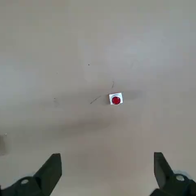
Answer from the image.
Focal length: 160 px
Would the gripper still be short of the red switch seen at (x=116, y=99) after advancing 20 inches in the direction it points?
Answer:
Nope.
